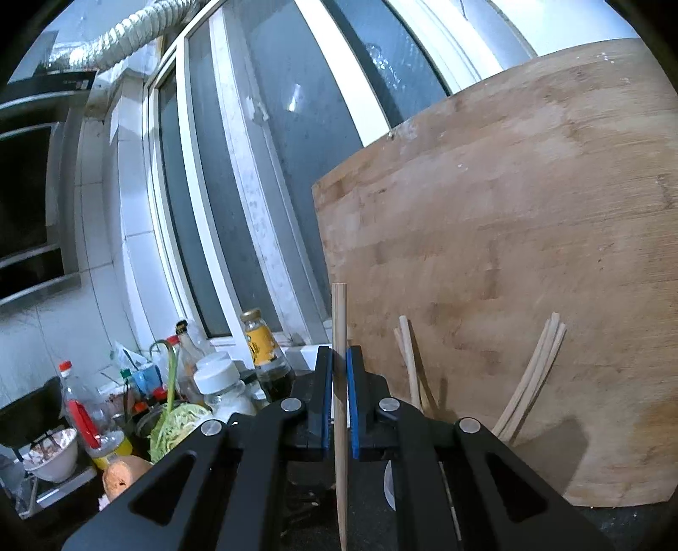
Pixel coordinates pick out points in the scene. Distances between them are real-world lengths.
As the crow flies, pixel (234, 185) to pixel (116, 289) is 65.1 centimeters.
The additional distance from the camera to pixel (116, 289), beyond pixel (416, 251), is 42.7 centimeters.
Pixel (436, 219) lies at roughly 20.6 centimeters from the camera.
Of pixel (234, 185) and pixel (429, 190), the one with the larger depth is pixel (234, 185).
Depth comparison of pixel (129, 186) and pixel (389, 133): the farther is pixel (129, 186).
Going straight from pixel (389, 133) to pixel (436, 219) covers 10.0 centimeters.
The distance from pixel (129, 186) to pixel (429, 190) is 79.8 centimeters.
